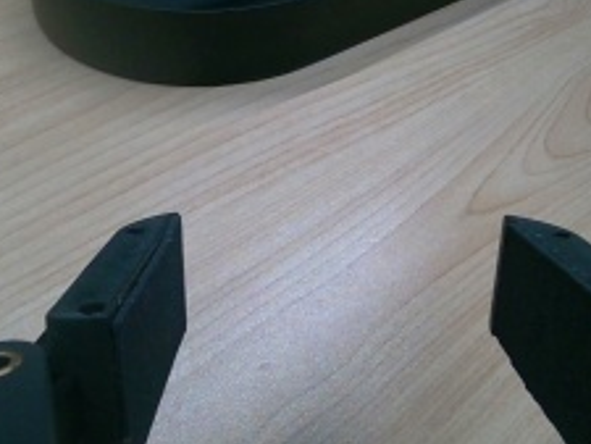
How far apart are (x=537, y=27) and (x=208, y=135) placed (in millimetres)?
165

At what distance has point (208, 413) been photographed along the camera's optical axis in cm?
13.5

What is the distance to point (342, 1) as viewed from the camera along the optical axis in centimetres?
22.3

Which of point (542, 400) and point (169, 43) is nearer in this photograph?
point (542, 400)

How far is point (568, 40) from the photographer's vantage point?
0.257m

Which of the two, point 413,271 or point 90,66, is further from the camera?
point 90,66

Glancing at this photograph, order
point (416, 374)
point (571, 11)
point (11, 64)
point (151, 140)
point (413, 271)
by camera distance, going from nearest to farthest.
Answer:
point (416, 374) < point (413, 271) < point (151, 140) < point (11, 64) < point (571, 11)

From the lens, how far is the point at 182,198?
180mm

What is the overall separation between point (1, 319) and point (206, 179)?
7.3 cm

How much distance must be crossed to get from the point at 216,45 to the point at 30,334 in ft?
0.386

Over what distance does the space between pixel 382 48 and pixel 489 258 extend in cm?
11.3

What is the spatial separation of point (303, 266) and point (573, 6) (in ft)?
0.691

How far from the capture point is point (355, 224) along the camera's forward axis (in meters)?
0.177

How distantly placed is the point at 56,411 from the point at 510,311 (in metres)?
0.071

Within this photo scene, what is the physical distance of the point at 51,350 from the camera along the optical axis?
69 mm

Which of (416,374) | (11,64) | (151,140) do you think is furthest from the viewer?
(11,64)

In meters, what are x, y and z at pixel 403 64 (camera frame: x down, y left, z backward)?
(-0.065, -0.044, -0.236)

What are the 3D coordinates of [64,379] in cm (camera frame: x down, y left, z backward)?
(1.9, 2.9, -7.0)

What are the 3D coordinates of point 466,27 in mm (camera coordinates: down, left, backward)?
(-88, -77, -259)

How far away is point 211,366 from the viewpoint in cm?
14.3

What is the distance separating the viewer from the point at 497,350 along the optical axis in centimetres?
15.1

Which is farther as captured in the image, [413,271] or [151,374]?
[413,271]

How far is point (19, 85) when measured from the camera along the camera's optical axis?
0.699 feet
